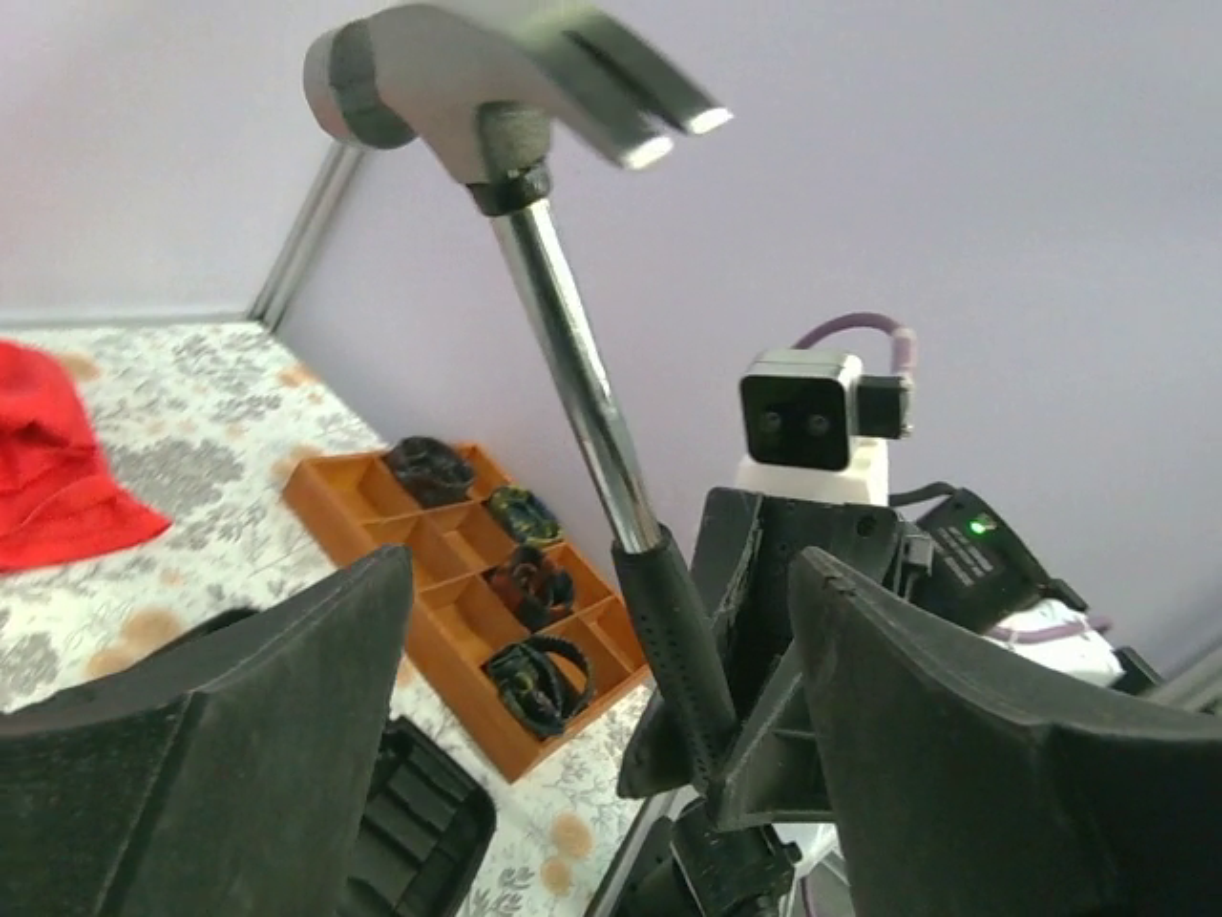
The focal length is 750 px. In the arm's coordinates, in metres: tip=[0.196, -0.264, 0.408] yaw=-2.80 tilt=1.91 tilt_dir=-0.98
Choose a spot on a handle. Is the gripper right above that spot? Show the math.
Handle: pixel (697, 660)
Spot straight below the gripper: (597, 561)
Gap right in the picture ≈ 0.039 m
Gap up in the picture ≈ 0.011 m (measured in the arm's xy plane; from this camera angle, the point appears below the landing spot)
Picture right, in the arm's axes = (cos(yaw), sin(yaw)) = (cos(-2.80), sin(-2.80)) = (-0.942, -0.335)
Picture up, in the arm's axes = (-sin(yaw), cos(yaw)) = (0.335, -0.942)
Move = gap right * picture right + gap up * picture up = 0.039 * (-0.942, -0.335) + 0.011 * (0.335, -0.942) = (-0.033, -0.023) m
Target = tip + move = (0.196, -0.264) + (-0.033, -0.023) = (0.163, -0.287) m
Distance to move = sqrt((-0.033)^2 + (-0.023)^2) = 0.040 m
Lined up (within 0.02 m)? 0.040 >= 0.02, so no
